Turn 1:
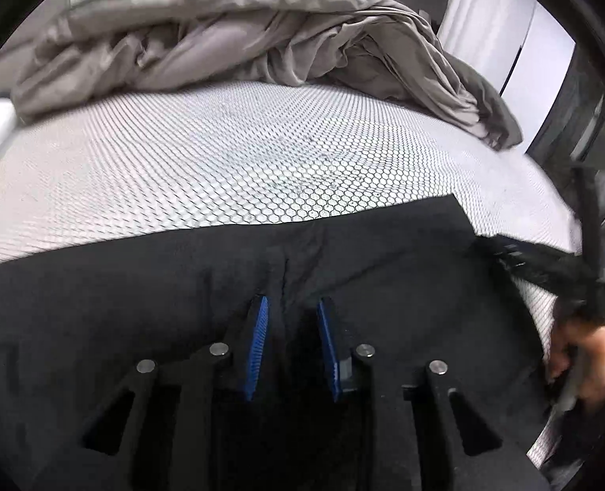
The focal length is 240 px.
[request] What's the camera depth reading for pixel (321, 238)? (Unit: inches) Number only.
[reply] 7.8
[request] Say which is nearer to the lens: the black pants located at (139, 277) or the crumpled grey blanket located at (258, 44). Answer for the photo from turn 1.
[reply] black pants
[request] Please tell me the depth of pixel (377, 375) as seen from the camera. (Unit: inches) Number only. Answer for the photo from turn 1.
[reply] 2.7
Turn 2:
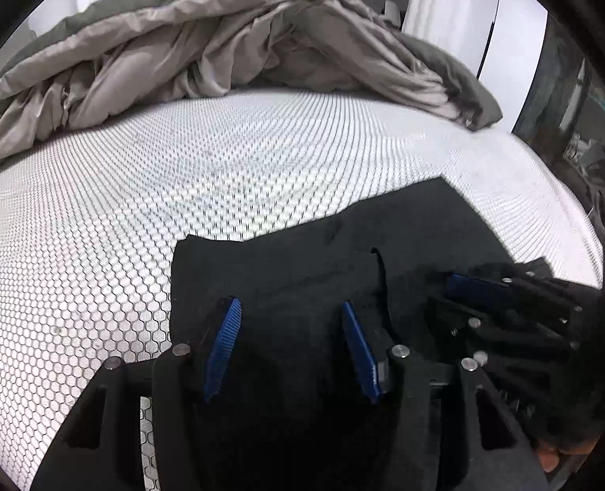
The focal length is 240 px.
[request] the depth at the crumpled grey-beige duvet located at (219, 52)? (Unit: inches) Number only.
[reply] 14.2
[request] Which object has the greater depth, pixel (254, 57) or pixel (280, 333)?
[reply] pixel (254, 57)
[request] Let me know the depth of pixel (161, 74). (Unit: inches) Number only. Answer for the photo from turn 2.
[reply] 12.8
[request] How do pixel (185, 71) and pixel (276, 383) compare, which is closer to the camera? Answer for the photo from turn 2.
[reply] pixel (276, 383)
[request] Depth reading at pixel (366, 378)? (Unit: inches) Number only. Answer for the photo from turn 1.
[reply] 2.8
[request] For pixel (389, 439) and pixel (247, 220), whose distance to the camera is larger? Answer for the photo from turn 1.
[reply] pixel (247, 220)
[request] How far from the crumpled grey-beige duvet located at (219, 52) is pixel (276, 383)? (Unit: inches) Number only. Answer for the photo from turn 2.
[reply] 21.7
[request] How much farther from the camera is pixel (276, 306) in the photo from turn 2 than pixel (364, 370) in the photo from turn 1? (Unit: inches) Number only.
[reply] 2.1
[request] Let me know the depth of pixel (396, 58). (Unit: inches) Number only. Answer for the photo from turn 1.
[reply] 16.3
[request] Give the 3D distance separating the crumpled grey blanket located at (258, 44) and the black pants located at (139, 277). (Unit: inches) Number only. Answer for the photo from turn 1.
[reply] 18.8
